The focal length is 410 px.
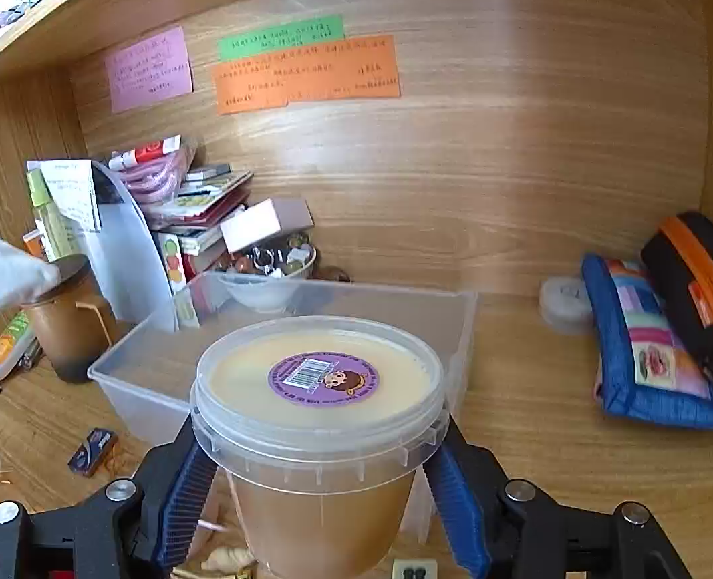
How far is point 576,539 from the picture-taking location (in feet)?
0.210

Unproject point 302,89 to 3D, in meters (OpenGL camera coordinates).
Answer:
(-0.052, 0.209, -0.392)

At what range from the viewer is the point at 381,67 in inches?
14.12

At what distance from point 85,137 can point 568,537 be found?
683mm

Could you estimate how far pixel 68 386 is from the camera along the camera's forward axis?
355mm

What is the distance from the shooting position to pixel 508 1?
0.943 feet

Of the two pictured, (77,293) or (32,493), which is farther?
(77,293)

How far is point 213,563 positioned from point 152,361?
7.32 inches

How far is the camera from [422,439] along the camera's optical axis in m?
0.089

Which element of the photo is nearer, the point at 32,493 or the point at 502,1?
the point at 32,493

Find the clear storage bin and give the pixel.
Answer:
[164,358]

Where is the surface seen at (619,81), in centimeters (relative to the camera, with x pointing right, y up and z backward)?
(24.7, 19.3, -28.8)

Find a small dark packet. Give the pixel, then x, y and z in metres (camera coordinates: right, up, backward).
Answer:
(93, 453), at (-0.214, -0.134, -0.269)

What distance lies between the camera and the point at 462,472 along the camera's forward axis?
0.084 meters

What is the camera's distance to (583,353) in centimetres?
34.1

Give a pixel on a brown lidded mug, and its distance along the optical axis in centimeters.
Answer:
[69, 324], 32.7 centimeters

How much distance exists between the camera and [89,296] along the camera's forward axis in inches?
13.15

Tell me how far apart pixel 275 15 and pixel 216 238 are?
0.251 metres

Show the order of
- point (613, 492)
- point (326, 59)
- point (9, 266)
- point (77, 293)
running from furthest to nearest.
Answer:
point (326, 59) > point (77, 293) > point (613, 492) > point (9, 266)

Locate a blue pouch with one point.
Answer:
[651,358]

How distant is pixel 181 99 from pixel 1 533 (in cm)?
49.9
